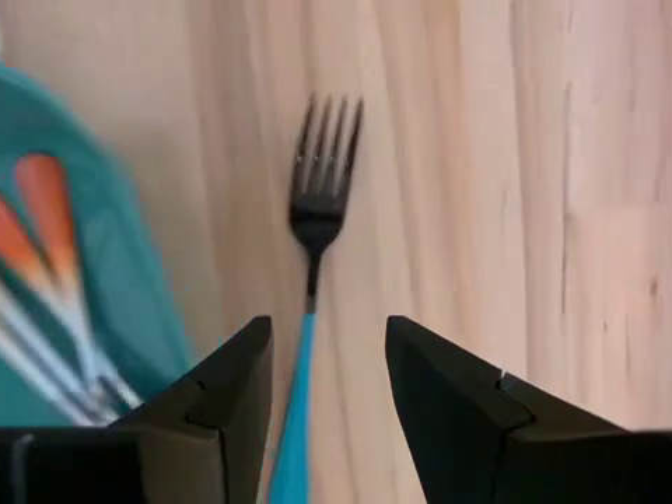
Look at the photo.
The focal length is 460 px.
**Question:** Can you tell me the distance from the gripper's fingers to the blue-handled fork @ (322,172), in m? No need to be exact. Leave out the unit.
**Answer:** 0.11

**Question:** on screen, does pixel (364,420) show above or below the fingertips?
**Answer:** below

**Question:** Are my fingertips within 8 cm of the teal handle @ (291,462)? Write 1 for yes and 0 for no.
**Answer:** 0

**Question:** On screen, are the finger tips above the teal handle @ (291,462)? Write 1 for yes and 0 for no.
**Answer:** 1

